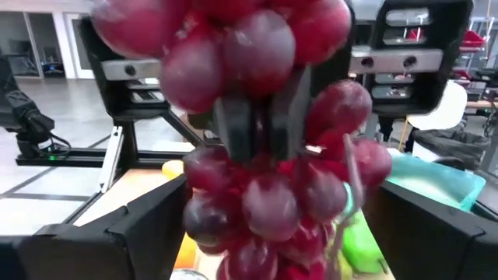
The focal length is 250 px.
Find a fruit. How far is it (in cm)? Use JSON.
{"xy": [260, 43], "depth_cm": 6.1}
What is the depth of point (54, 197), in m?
1.898
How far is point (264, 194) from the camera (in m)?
0.071
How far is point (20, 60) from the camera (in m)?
4.117
